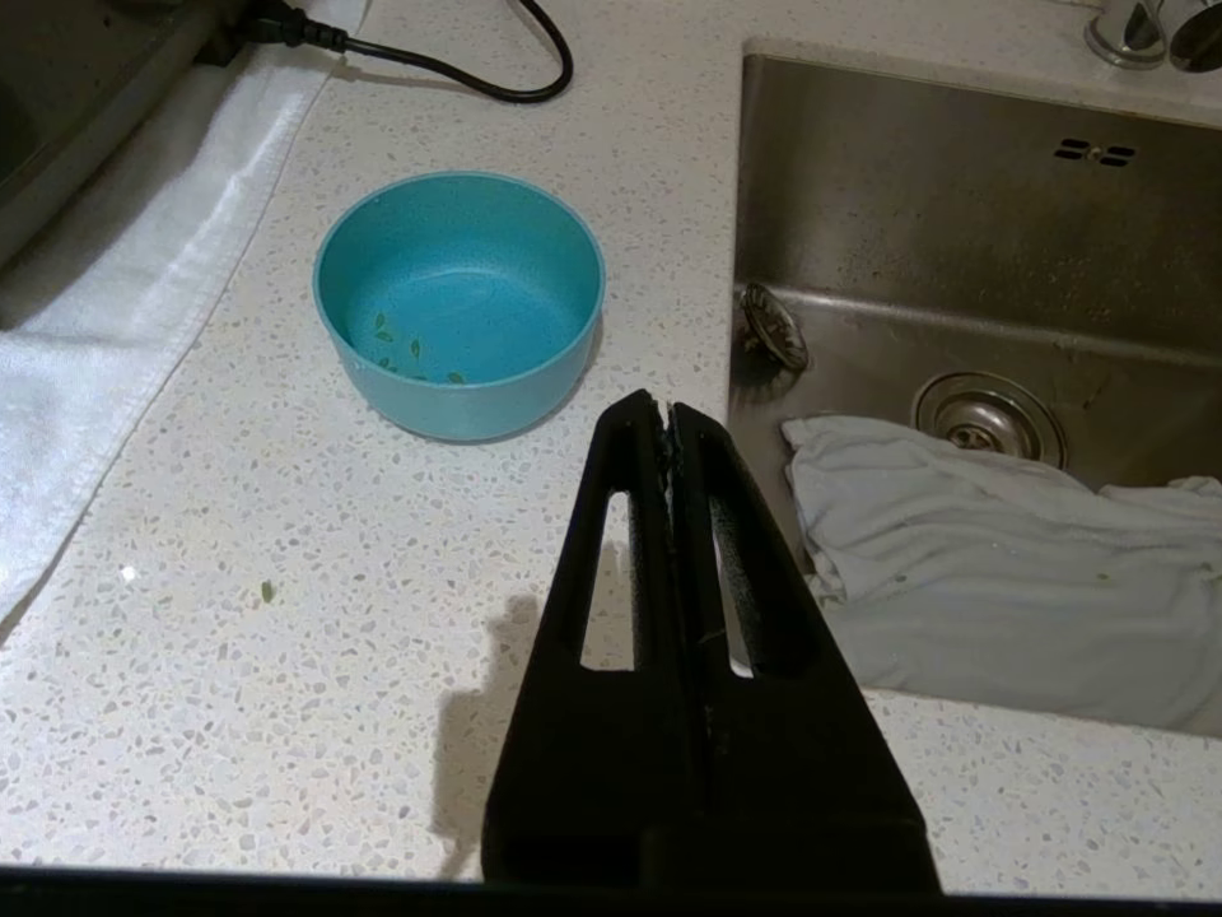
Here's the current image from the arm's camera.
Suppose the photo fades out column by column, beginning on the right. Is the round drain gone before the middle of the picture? yes
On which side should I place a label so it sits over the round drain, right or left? right
